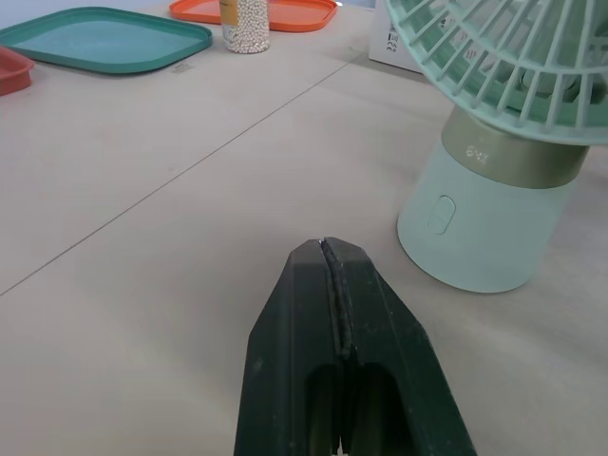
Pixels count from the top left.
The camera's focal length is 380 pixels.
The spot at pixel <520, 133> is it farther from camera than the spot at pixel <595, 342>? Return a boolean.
false

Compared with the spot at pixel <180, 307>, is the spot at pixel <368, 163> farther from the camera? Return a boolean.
true

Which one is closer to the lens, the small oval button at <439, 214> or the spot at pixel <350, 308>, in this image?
the spot at pixel <350, 308>

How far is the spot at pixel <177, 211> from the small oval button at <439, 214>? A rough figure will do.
approx. 15cm

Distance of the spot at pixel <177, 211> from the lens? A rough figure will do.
approx. 23cm

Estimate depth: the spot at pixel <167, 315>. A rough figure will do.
approx. 18cm

